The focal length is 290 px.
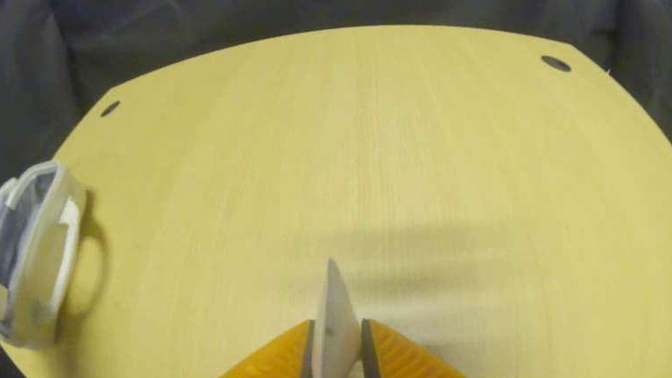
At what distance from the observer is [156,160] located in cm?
26.0

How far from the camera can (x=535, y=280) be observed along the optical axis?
0.136 m

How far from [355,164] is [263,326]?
14.2 centimetres

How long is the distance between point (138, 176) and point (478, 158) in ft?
1.076

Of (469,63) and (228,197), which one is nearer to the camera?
(228,197)

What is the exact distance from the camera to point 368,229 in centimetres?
17.7

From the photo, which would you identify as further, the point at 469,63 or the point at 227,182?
the point at 469,63

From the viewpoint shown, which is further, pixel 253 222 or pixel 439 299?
pixel 253 222

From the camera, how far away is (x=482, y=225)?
0.165 metres

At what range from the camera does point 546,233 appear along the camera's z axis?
0.501 ft

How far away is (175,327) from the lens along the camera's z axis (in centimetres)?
14.9

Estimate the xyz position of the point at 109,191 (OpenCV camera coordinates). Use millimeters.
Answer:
(-262, -2, 250)

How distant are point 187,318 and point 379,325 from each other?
128 millimetres

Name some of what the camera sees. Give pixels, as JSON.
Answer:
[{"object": "thin pale sachet", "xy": [335, 330]}, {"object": "suitcase", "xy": [32, 251]}]

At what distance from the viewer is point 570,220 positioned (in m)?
0.153

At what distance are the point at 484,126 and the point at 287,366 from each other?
244 millimetres

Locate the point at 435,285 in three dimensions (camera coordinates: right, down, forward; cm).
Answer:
(5.7, 6.2, 14.7)

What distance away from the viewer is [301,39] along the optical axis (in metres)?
0.388
